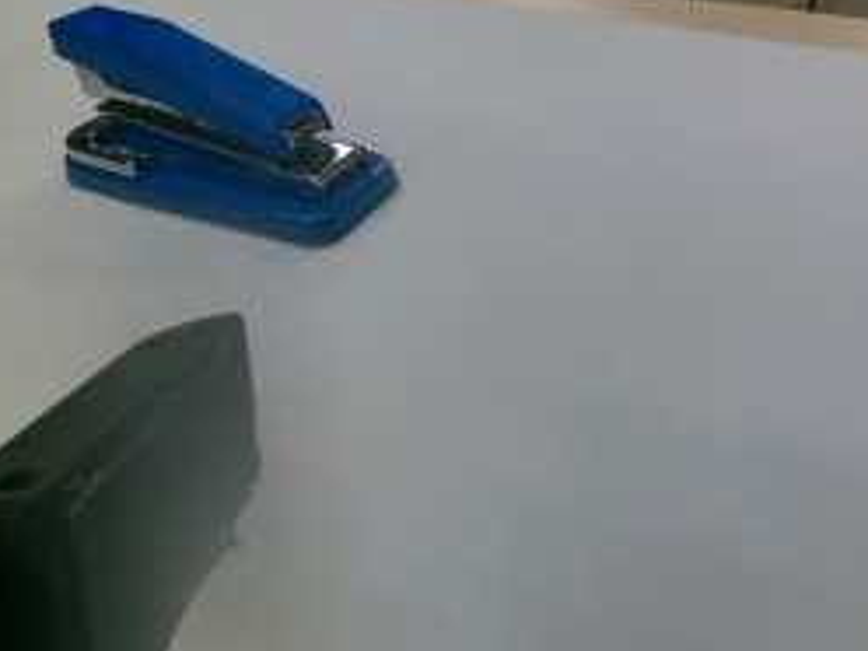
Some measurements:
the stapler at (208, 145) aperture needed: 6 centimetres
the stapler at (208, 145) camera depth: 27 centimetres
